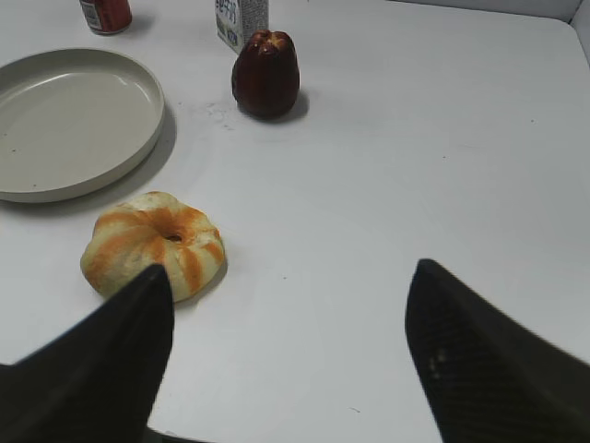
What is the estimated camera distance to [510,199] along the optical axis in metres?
0.42

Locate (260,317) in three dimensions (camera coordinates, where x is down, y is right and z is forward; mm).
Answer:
(86, -28, 347)

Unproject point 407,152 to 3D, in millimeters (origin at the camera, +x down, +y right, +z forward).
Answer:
(-53, 112, 461)

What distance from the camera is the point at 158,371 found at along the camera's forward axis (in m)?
0.11

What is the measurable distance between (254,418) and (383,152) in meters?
0.28

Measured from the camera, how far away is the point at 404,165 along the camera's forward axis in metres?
0.45

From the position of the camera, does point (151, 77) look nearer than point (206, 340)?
No

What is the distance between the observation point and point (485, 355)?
8.0cm

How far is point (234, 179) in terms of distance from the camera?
0.44m

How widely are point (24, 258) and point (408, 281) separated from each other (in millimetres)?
318

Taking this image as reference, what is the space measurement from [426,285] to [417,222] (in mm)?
307

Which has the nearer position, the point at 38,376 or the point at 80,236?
the point at 38,376

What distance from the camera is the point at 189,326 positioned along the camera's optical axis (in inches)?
13.48

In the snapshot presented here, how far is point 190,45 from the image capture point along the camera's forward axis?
587 mm

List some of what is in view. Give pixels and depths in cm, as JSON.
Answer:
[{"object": "plate", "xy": [69, 120], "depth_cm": 47.9}]

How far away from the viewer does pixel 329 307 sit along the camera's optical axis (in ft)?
1.15

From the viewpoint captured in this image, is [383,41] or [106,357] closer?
[106,357]

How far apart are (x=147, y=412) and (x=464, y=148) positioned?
1.407ft
